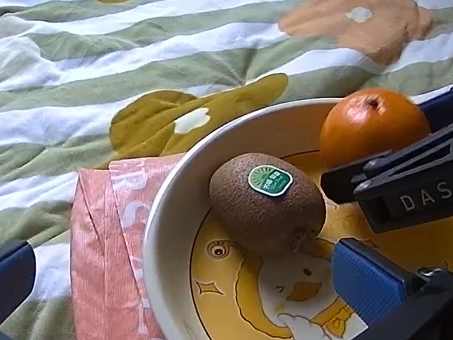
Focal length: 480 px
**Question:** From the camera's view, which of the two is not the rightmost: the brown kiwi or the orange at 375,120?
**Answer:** the brown kiwi

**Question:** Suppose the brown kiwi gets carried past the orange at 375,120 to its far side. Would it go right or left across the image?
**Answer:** right

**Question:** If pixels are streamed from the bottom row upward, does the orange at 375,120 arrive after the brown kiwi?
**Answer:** yes

